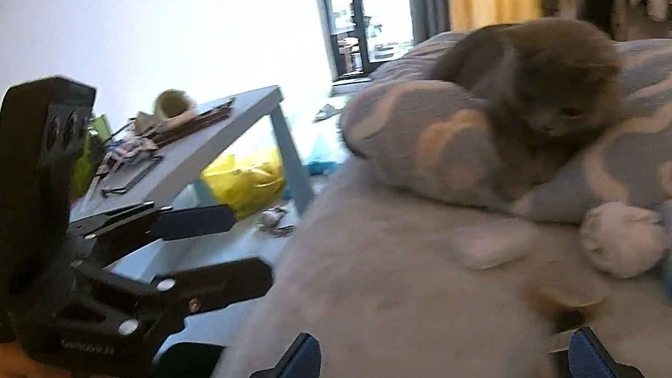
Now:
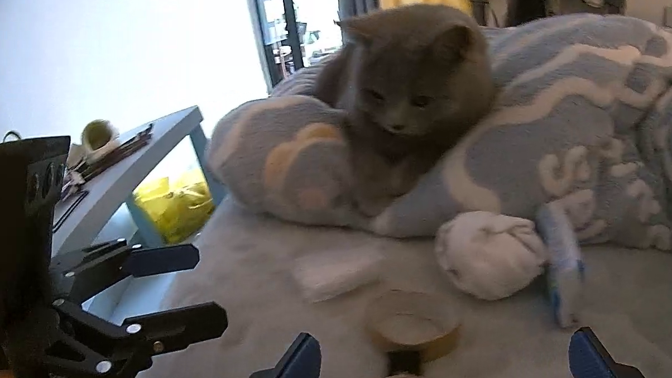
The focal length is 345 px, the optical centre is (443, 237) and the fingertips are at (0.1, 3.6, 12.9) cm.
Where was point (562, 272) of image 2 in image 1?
out of view
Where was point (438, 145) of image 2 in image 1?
[570, 143]
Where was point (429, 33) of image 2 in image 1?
[583, 53]
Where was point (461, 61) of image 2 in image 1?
[607, 82]
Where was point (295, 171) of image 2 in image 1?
[448, 151]
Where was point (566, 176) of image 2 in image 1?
out of view
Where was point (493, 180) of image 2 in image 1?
[625, 178]
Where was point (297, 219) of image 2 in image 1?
[437, 196]
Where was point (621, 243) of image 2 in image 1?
out of view
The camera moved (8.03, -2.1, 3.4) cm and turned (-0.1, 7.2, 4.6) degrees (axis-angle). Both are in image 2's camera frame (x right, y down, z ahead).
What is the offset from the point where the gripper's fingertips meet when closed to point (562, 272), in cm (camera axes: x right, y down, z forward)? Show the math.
Same point in image 1: out of view, so can't triangulate
Depth ~ 18.3 cm
Right of the camera ~ 6.6 cm
Down from the camera ~ 1.9 cm
From the fingertips = (right, down, depth) - fingertips = (6.6, 1.9, 18.3) - (0.1, 3.6, 12.9) = (6.5, -1.7, 5.4) cm
Between the fingers? no
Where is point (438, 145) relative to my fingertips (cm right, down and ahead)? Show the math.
Same point in image 1: (570, 143)
Lens distortion: too large to triangulate
Depth ~ 27.6 cm
Right of the camera ~ -0.4 cm
Down from the camera ~ -7.6 cm
From the fingertips = (right, down, depth) - fingertips = (-0.4, -7.6, 27.6) - (0.1, 3.6, 12.9) = (-0.5, -11.2, 14.7) cm
Between the fingers? no
